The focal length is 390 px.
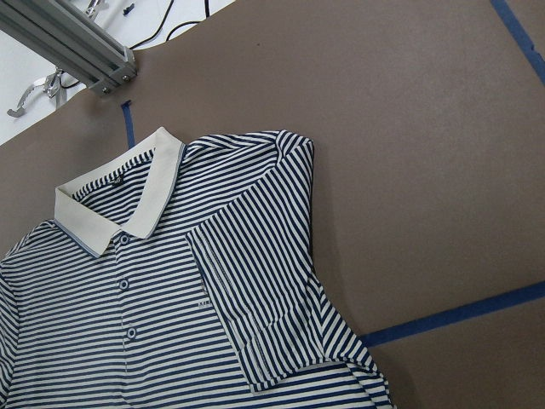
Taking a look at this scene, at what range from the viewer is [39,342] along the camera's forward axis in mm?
447

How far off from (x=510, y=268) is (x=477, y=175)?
75mm

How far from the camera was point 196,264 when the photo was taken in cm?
39.1

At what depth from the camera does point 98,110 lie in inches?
20.30

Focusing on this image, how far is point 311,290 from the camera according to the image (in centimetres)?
32.8

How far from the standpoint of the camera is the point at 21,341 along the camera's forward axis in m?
0.458

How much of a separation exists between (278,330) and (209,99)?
264 millimetres

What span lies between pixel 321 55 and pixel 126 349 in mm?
356

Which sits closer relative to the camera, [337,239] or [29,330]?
[337,239]

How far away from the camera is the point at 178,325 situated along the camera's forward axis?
38.1cm

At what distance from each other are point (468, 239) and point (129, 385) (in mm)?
337

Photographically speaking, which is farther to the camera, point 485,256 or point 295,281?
point 295,281

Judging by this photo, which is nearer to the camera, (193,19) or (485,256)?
(485,256)

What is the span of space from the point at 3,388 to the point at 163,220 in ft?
0.884

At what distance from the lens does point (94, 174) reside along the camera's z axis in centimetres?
47.6

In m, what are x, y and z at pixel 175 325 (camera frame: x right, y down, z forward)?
(-0.095, 0.119, 0.381)

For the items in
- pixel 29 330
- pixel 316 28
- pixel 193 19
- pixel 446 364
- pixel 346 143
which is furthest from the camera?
pixel 193 19

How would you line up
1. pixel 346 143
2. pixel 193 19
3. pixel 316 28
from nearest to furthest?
pixel 346 143
pixel 316 28
pixel 193 19

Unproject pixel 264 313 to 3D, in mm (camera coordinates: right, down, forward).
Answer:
(-8, 98, 349)

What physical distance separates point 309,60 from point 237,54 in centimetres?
9.2

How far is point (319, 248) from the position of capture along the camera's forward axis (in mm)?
350

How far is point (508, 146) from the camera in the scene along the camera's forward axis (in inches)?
12.10

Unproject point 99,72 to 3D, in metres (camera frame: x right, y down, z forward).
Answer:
(-0.210, -0.158, 0.475)
